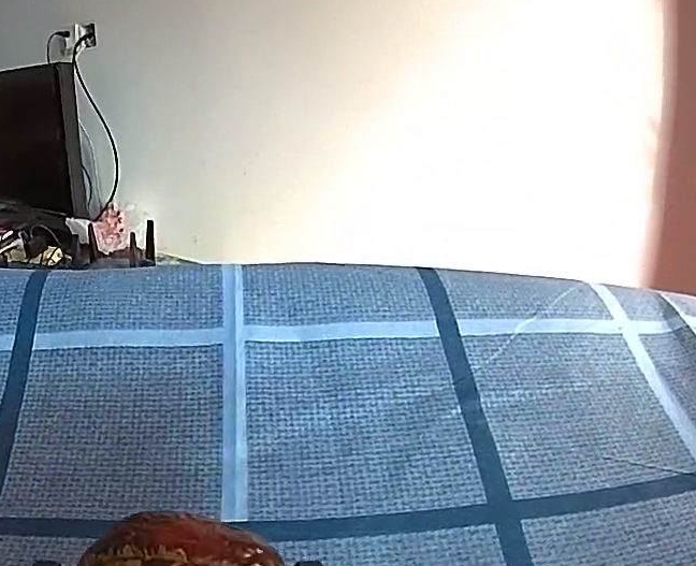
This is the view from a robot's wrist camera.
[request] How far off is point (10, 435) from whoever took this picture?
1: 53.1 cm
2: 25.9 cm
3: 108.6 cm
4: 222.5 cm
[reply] 2: 25.9 cm
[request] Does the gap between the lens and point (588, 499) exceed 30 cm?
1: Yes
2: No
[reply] 2: No
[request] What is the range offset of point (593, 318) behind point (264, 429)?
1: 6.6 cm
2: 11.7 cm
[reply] 1: 6.6 cm
